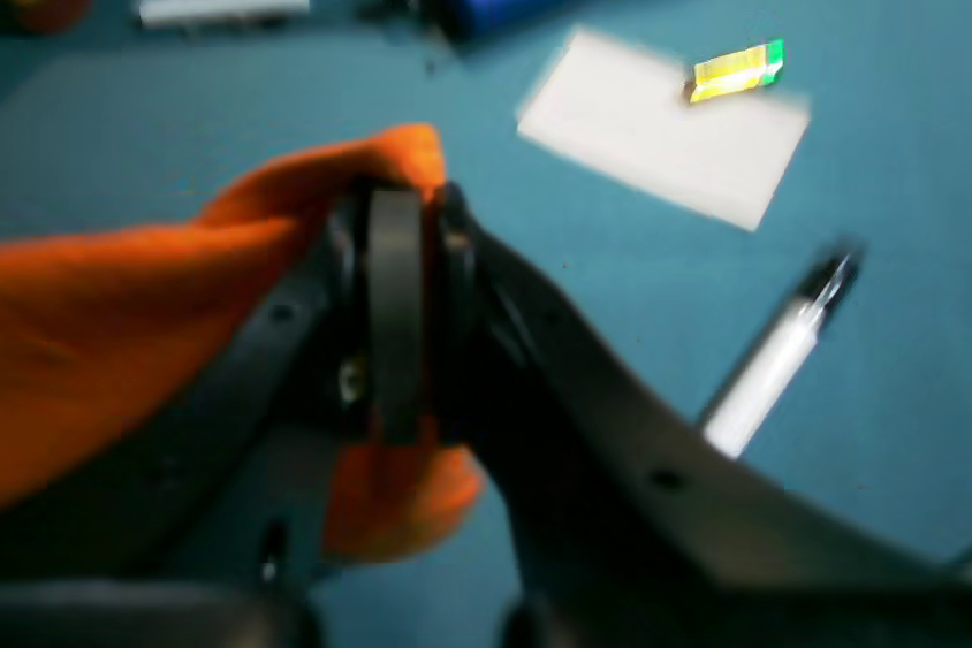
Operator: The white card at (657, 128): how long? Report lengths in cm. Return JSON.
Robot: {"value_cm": 13.9}
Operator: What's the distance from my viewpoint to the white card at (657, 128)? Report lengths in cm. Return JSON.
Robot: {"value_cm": 34.7}
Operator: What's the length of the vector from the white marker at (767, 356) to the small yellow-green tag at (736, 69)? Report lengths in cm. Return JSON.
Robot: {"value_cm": 16.3}
